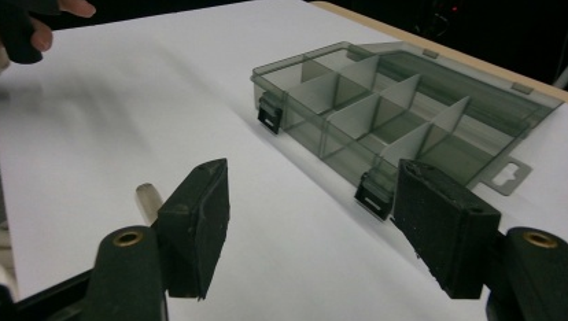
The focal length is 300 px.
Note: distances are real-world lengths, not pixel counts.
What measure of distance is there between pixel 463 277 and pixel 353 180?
15.5 centimetres

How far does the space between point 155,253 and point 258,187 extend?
0.17 m

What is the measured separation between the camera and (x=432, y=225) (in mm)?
77

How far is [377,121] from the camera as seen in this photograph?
0.26 m

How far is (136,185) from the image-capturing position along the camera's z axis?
0.22 m

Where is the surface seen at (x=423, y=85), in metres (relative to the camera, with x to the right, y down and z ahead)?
(0.133, -0.071, 0.282)

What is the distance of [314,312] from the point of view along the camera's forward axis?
0.16 metres

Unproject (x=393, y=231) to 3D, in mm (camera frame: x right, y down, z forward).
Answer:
(74, 48, 200)

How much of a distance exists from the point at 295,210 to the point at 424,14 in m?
1.82

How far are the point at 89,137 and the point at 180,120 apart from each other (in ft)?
0.25

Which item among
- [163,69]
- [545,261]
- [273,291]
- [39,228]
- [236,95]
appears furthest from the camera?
[163,69]

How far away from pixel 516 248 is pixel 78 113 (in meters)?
0.34

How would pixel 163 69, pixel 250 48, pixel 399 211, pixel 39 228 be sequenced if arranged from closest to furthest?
pixel 399 211 → pixel 39 228 → pixel 163 69 → pixel 250 48

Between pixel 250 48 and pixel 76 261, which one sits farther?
pixel 250 48

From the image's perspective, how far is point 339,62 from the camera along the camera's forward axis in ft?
1.11

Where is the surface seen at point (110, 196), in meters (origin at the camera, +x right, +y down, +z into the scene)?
(-0.123, 0.026, 0.211)

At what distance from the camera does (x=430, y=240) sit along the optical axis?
79 mm

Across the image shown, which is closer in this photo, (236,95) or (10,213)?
(10,213)

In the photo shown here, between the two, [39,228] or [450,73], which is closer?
[39,228]

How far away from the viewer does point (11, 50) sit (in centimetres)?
24.6

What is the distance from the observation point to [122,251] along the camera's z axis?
60 mm

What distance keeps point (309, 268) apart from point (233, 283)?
45mm

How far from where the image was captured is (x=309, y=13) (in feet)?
1.73
